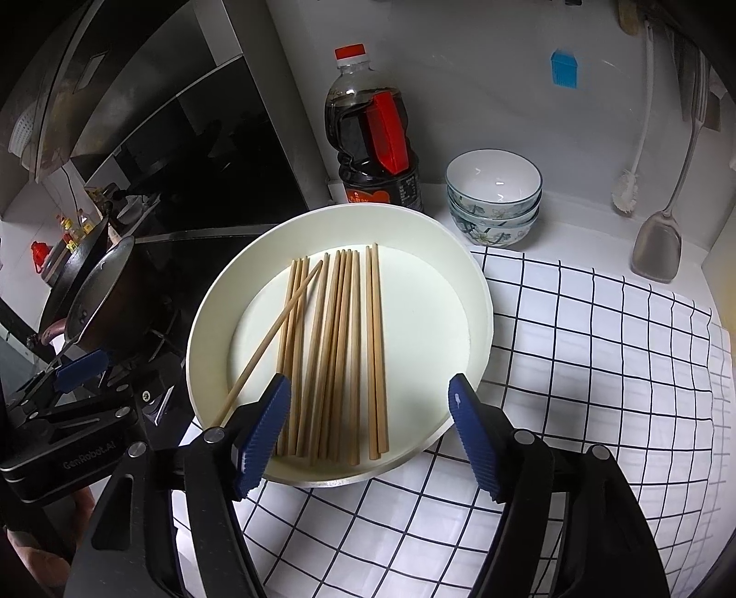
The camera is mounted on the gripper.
Q: Judging from the image, how far is the spot at (408, 395) from the spot at (169, 198)? (Unit: cm)
A: 61.7 cm.
Q: Depth to the spot at (408, 395), please. (Unit: cm)
A: 24.0 cm.
Q: How far does the camera sit from the spot at (169, 198)? (Unit: cm)
A: 46.9 cm.
Q: In terms of distance from the camera, by what margin does the spot at (573, 214) exceed the spot at (394, 524)? (Unit: cm)
A: 13.1 cm.
Q: What distance is the spot at (485, 215) from the camera at? (Unit: cm)
A: 27.8 cm.
